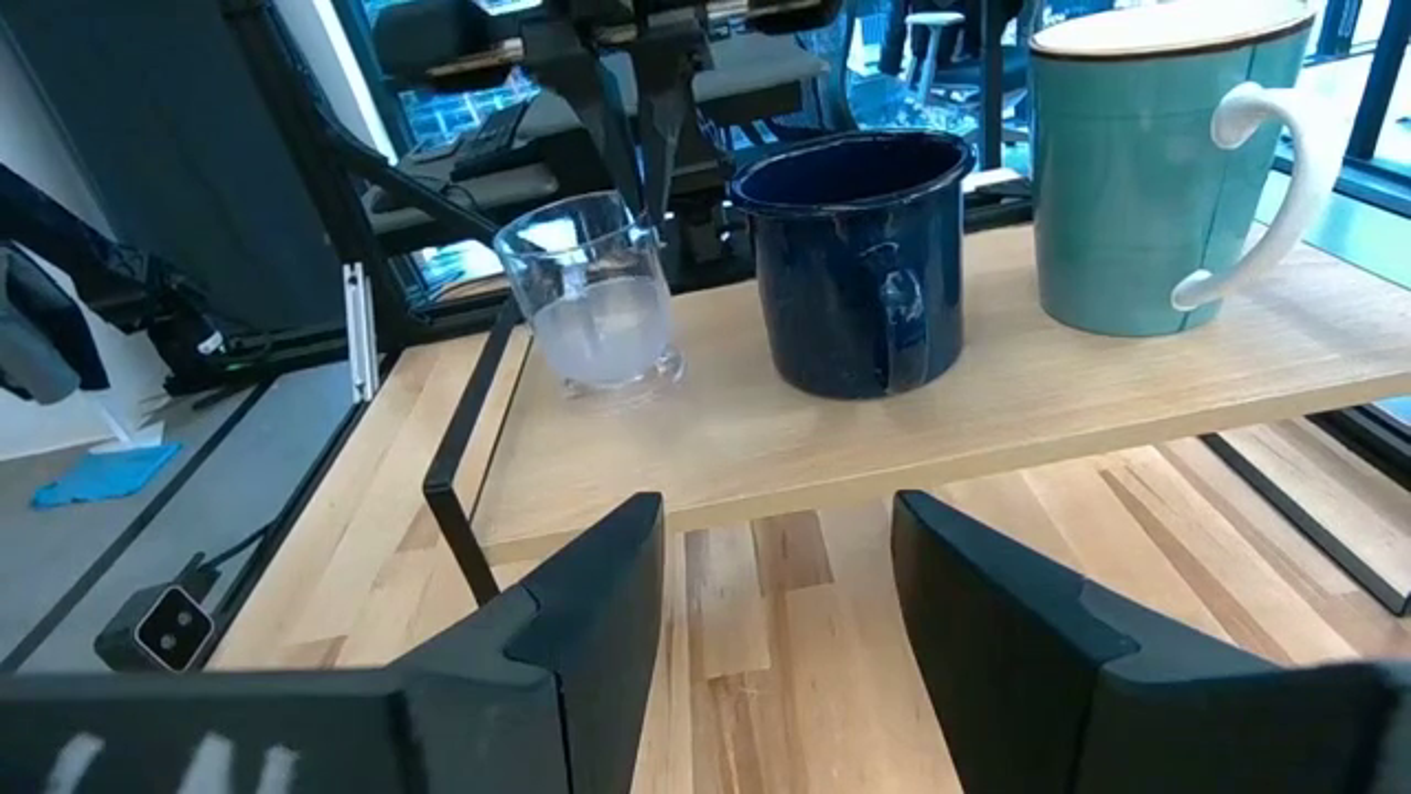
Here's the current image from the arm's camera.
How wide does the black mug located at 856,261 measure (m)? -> Maybe 0.084 m.
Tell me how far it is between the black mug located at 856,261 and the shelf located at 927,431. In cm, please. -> Best guess: 7.4 cm.
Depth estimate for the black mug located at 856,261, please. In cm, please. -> Depth: 26.8 cm.
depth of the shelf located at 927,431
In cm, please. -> It's roughly 28.6 cm from the lens.
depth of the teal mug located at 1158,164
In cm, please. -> It's 26.5 cm away.
